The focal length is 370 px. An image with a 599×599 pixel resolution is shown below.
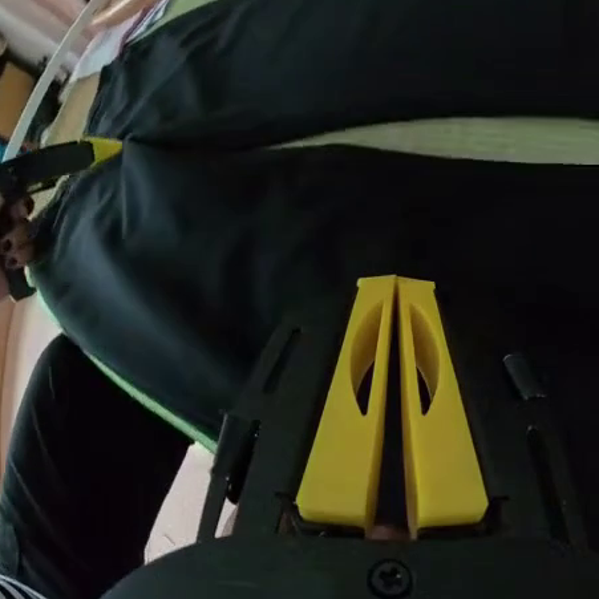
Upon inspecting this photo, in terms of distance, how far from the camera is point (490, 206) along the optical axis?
0.267 metres

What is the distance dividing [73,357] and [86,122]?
61.3cm

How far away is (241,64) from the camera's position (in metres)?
0.498

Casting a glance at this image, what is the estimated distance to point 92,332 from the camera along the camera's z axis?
0.517m

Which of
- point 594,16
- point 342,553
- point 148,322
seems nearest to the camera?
point 342,553

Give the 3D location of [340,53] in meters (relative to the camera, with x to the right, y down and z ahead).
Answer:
(0.035, -0.295, 0.394)

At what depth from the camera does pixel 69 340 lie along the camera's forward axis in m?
0.586

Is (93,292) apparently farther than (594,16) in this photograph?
Yes

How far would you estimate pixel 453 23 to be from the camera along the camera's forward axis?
1.022 ft

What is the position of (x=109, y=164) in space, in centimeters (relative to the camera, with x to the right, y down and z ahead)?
(-34.1, -22.7, 60.2)

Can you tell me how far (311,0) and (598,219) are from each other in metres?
0.500

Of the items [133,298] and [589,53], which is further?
[133,298]

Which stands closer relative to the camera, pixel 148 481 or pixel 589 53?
pixel 589 53

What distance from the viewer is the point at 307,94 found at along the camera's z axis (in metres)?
0.408

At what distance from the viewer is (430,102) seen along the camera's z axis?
1.037 ft

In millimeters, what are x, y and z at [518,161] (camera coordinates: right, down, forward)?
(180, -119, 264)

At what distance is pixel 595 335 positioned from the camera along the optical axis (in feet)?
0.669

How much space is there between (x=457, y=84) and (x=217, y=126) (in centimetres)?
31.3

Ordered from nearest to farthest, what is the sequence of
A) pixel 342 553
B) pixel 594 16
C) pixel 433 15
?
pixel 342 553 < pixel 594 16 < pixel 433 15

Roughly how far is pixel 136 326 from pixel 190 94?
35.9 cm

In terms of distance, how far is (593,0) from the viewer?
0.220 meters

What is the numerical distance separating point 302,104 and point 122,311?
34.5 centimetres

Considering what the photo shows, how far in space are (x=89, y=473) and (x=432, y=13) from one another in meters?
0.764
